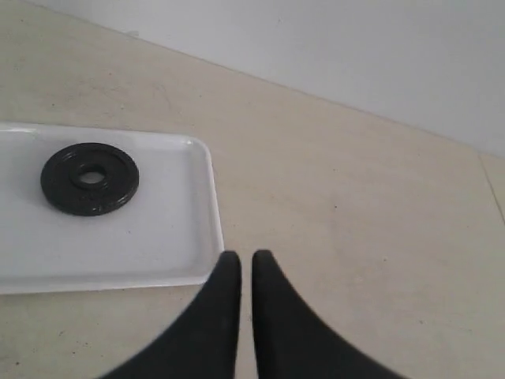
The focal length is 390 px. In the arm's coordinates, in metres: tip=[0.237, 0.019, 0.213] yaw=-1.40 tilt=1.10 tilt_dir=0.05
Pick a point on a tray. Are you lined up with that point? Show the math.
Tray: at (173, 237)
Spot straight below the gripper: below the picture
Error right in the picture: about -0.018 m
Error up in the picture: about 0.154 m
Picture right, in the arm's axes = (cos(yaw), sin(yaw)) = (cos(-1.40), sin(-1.40)) = (0.170, -0.985)
Picture up, in the arm's axes = (-sin(yaw), cos(yaw)) = (0.985, 0.170)
Move = error right * picture right + error up * picture up = -0.018 * (0.170, -0.985) + 0.154 * (0.985, 0.170) = (0.149, 0.044) m
Goal = tip + move = (0.237, 0.019) + (0.149, 0.044) = (0.386, 0.063) m
Distance to move = sqrt(0.149^2 + 0.044^2) = 0.155 m
Lined up (within 0.02 m)? 0.155 >= 0.02, so no
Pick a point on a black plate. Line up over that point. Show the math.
Black plate: at (89, 178)
Spot straight below the gripper: below the picture
Error right in the picture: about -0.112 m
Error up in the picture: about 0.208 m
Picture right, in the arm's axes = (cos(yaw), sin(yaw)) = (cos(-1.40), sin(-1.40)) = (0.170, -0.985)
Picture up, in the arm's axes = (-sin(yaw), cos(yaw)) = (0.985, 0.170)
Move = error right * picture right + error up * picture up = -0.112 * (0.170, -0.985) + 0.208 * (0.985, 0.170) = (0.186, 0.146) m
Goal = tip + move = (0.237, 0.019) + (0.186, 0.146) = (0.423, 0.165) m
Distance to move = sqrt(0.186^2 + 0.146^2) = 0.236 m
Lined up already (within 0.02 m)? 0.236 >= 0.02, so no
